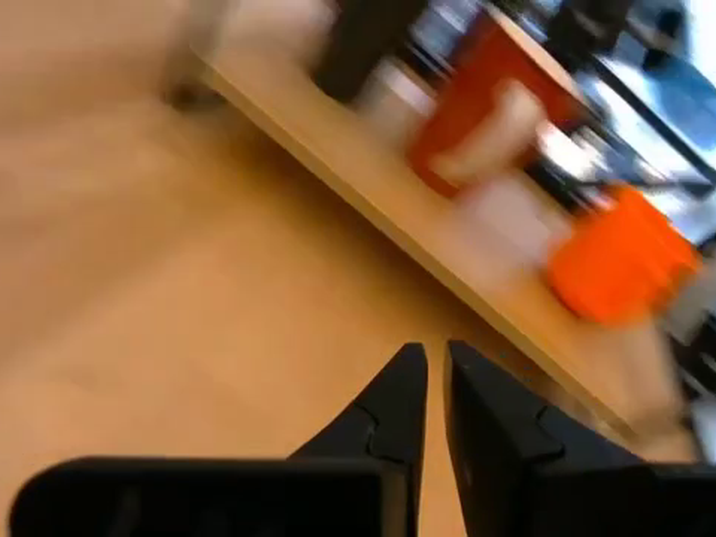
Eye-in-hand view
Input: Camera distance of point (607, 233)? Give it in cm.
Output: 37.9 cm
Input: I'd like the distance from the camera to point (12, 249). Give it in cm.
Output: 21.7 cm
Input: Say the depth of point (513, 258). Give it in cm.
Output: 39.8 cm
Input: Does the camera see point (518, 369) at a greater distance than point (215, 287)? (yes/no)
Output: yes
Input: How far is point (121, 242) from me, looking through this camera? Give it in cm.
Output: 25.1 cm
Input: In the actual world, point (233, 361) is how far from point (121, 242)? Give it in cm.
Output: 8.3 cm
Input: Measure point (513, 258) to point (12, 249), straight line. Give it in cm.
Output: 33.4 cm
